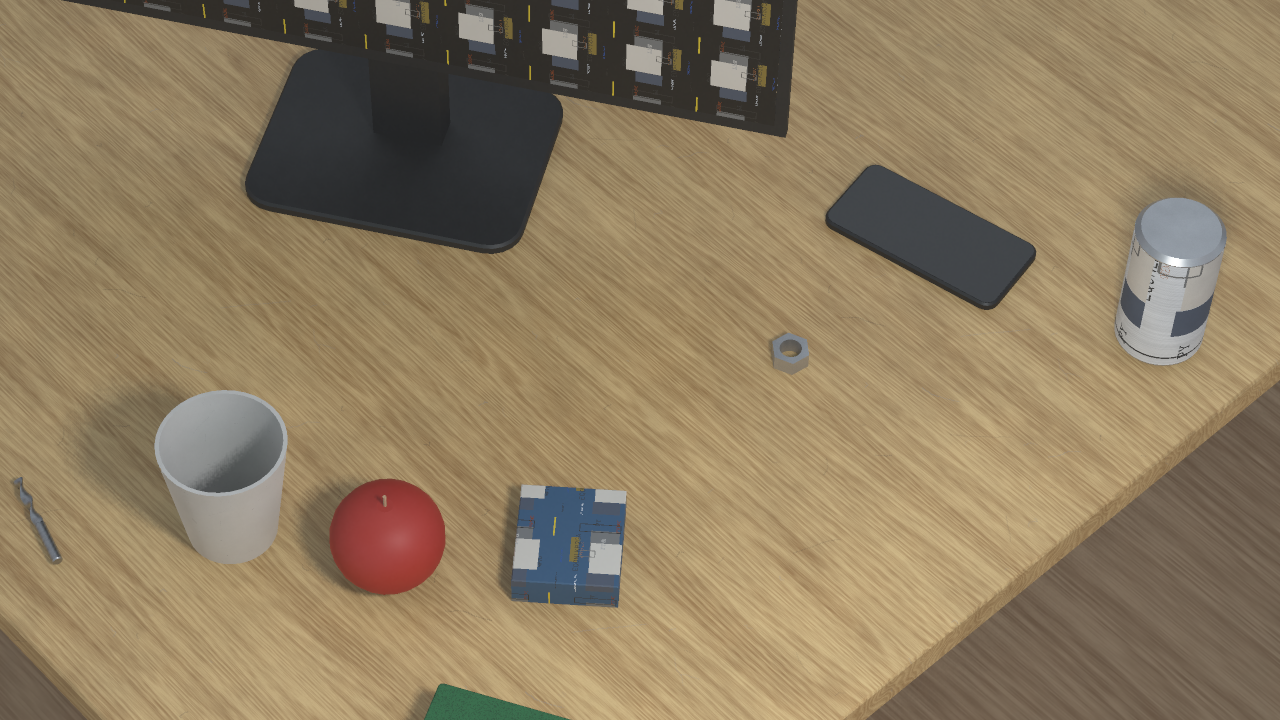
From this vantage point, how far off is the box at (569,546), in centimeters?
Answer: 229 centimetres
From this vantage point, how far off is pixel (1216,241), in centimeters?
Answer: 234 centimetres
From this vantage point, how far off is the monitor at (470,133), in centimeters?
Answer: 255 centimetres
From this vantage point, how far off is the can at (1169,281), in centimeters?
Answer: 235 centimetres
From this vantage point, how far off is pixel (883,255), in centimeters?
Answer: 248 centimetres
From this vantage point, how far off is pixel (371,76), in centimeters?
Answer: 249 centimetres
